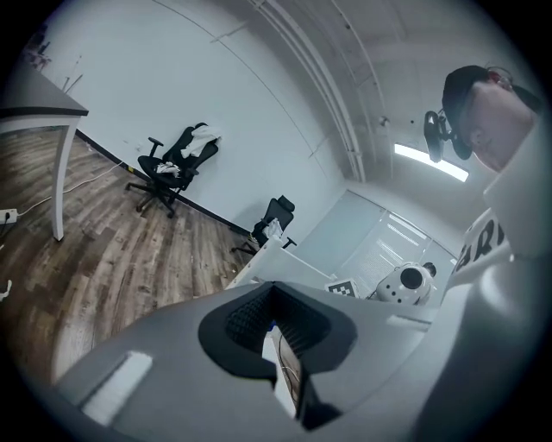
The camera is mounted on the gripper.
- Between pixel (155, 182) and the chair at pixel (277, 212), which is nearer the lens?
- Pixel (155, 182)
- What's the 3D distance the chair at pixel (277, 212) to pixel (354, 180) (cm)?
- 247.8 centimetres
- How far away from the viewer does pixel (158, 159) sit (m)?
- 1.175 metres
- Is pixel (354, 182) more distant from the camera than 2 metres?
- Yes
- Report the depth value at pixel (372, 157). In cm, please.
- 267.7 centimetres
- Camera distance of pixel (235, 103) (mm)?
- 1429 millimetres
